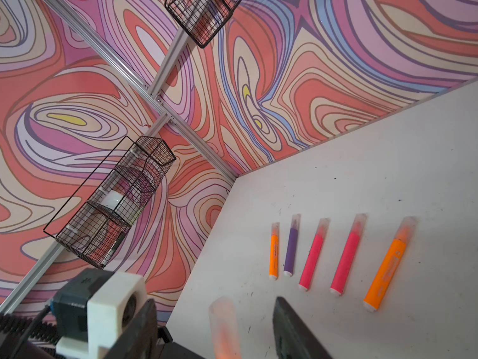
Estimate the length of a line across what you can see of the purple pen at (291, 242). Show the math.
Physical size ≈ 13.5 cm
Edge pixels: (287, 275), (295, 214)
Size in pixels = √((295 - 287)² + (275 - 214)²) = 62 px
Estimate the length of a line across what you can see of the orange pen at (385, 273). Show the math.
Physical size ≈ 14.0 cm
Edge pixels: (368, 309), (413, 217)
Size in pixels = √((413 - 368)² + (309 - 217)²) = 102 px
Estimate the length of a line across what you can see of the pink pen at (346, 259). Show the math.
Physical size ≈ 13.4 cm
Edge pixels: (335, 294), (361, 214)
Size in pixels = √((361 - 335)² + (294 - 214)²) = 84 px
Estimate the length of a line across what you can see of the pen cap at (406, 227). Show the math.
Physical size ≈ 3.9 cm
Edge pixels: (401, 240), (412, 216)
Size in pixels = √((412 - 401)² + (240 - 216)²) = 26 px
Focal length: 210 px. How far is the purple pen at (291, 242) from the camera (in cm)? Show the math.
Depth = focal length · physical size / size in pixels = 210 · 13.5 / 62 = 45.7 cm
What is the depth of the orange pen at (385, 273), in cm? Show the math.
Depth = focal length · physical size / size in pixels = 210 · 14.0 / 102 = 28.8 cm
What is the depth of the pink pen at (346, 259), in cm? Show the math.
Depth = focal length · physical size / size in pixels = 210 · 13.4 / 84 = 33.5 cm
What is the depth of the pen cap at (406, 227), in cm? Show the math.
Depth = focal length · physical size / size in pixels = 210 · 3.9 / 26 = 31.5 cm
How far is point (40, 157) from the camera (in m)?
0.606
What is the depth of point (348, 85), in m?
0.492
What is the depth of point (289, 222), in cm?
49.5
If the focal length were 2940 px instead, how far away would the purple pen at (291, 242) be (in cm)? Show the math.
Depth = focal length · physical size / size in pixels = 2940 · 13.5 / 62 = 640.2 cm
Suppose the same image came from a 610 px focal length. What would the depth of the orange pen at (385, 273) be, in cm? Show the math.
Depth = focal length · physical size / size in pixels = 610 · 14.0 / 102 = 83.7 cm
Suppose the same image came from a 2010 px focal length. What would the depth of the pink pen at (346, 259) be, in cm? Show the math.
Depth = focal length · physical size / size in pixels = 2010 · 13.4 / 84 = 320.6 cm
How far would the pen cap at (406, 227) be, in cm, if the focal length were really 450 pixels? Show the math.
Depth = focal length · physical size / size in pixels = 450 · 3.9 / 26 = 67.5 cm
